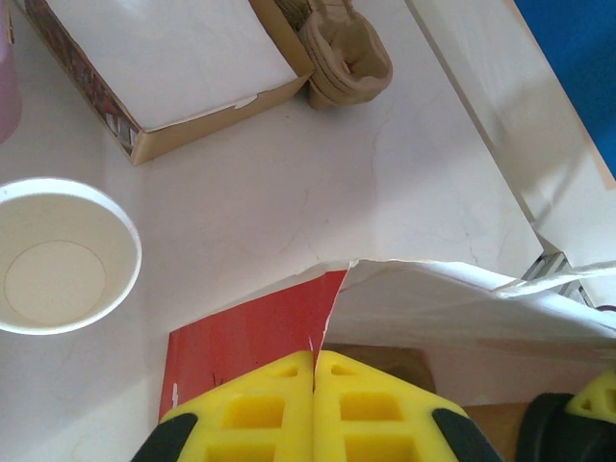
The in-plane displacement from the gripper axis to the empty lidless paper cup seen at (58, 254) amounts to 190 mm to the left and 66 mm down.
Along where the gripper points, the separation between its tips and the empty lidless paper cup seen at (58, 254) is 174 mm.
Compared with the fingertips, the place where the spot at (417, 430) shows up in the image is lower.
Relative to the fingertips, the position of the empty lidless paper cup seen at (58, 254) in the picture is higher.
